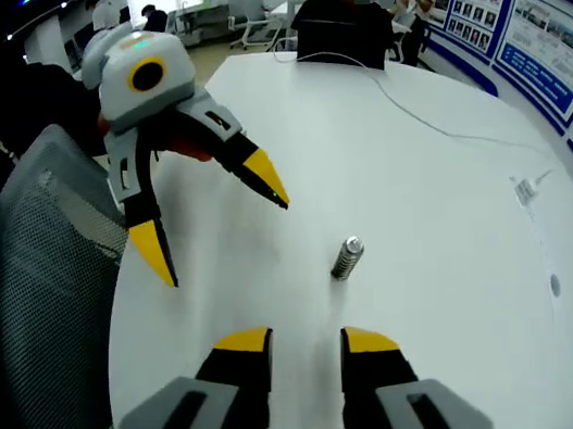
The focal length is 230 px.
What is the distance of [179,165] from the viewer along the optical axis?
0.276 meters

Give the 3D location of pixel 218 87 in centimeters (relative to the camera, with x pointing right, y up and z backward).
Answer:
(-14.6, 26.1, -40.6)

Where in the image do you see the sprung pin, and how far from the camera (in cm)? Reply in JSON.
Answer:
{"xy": [347, 257], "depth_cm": 15.0}

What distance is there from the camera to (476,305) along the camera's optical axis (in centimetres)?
16.1

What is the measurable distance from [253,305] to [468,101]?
27.09 inches

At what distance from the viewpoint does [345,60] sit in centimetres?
46.4

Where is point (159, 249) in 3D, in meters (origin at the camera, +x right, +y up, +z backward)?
(-0.083, -0.022, -0.131)

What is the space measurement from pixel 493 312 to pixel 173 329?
321 millimetres

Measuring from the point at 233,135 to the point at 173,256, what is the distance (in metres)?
0.131

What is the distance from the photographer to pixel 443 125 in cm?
33.1

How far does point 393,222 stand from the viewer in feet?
0.723

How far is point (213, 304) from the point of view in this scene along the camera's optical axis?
0.592ft

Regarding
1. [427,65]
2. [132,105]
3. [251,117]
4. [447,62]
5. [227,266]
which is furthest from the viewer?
[427,65]

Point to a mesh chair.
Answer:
(53, 278)

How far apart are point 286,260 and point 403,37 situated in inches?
89.25

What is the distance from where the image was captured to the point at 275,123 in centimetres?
31.8

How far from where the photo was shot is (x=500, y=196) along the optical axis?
23.9 centimetres

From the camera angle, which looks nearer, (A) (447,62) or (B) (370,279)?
(B) (370,279)

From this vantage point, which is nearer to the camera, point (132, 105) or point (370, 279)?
point (132, 105)
